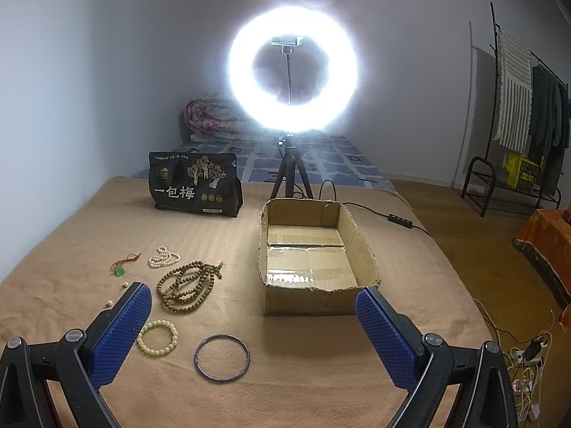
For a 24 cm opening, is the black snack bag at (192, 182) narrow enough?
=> Yes
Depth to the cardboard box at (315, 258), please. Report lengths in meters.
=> 0.441 m
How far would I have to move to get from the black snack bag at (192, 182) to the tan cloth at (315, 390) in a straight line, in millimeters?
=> 502 mm
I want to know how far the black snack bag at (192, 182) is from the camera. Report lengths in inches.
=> 22.9 in
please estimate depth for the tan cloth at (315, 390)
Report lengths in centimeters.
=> 22.8 cm
